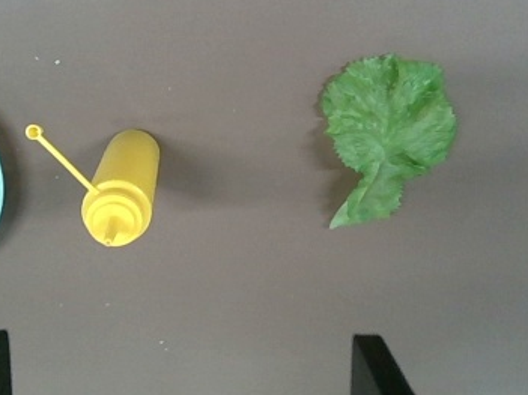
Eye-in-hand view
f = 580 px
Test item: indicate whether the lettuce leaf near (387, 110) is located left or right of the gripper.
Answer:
Right
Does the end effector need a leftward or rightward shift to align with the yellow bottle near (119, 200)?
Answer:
Left
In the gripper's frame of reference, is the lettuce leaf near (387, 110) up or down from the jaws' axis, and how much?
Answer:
Up 4.2 cm
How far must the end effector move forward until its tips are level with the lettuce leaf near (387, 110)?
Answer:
35.3 cm
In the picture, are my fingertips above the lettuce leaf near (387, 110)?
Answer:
No
